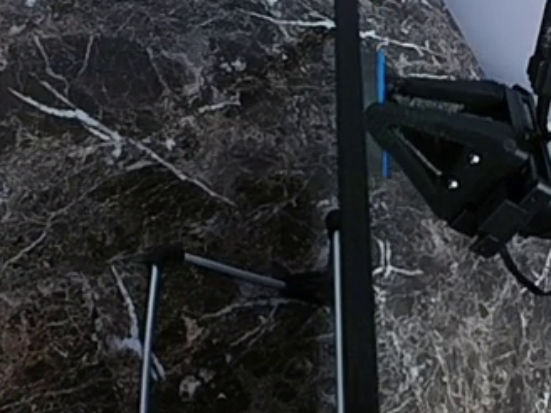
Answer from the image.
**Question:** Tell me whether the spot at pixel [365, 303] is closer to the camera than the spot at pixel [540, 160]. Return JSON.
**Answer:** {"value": true}

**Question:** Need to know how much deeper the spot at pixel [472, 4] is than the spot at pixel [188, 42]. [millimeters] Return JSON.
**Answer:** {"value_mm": 396}

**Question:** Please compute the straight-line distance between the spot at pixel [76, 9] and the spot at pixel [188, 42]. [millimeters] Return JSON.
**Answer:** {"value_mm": 94}

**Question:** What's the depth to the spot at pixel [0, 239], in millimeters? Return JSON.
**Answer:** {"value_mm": 293}

